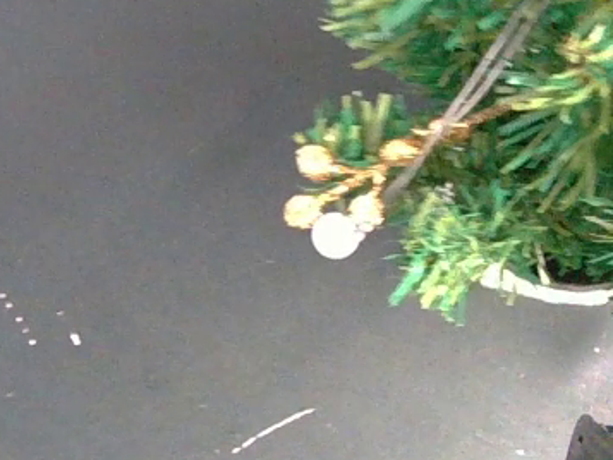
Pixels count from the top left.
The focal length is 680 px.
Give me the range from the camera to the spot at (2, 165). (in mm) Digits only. 320
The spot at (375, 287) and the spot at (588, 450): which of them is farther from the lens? spot at (375, 287)
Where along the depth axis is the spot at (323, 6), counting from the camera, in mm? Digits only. 344
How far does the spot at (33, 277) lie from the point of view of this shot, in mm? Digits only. 313
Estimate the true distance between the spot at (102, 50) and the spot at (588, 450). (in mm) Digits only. 303
